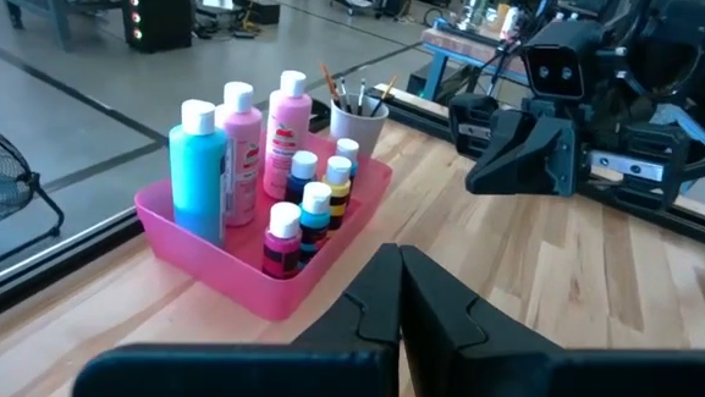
more remote of the spot at pixel (169,312) and the spot at pixel (120,216): the spot at pixel (120,216)
the spot at pixel (235,120) distance from viewpoint: 39.9 centimetres
real distance the spot at pixel (610,319) to the spot at pixel (51,36): 403.9 centimetres
